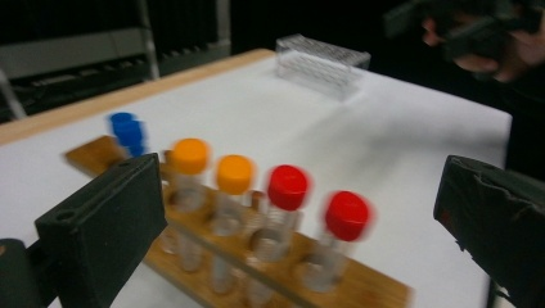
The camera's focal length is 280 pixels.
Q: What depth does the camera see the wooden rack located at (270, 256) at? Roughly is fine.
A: about 14 centimetres
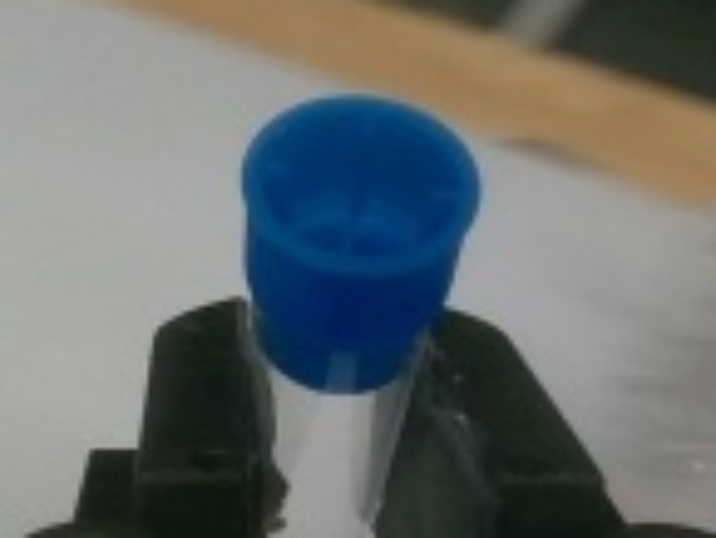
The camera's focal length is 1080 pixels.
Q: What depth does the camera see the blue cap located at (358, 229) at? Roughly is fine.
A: about 7 centimetres
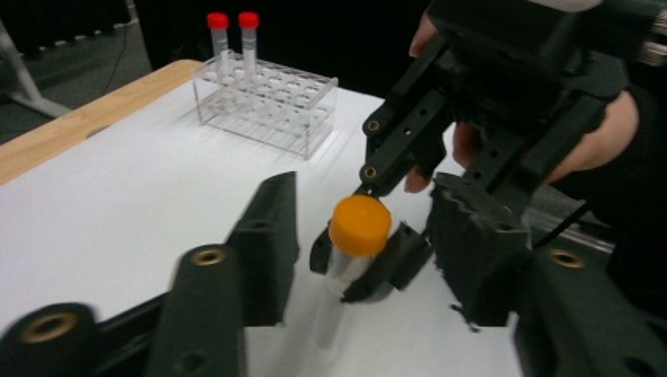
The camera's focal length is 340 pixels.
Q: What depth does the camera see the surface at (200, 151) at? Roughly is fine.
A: about 40 centimetres
